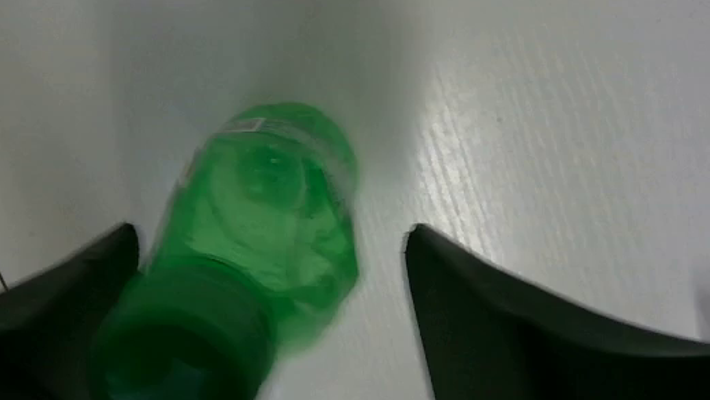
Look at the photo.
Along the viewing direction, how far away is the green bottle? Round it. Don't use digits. eleven centimetres
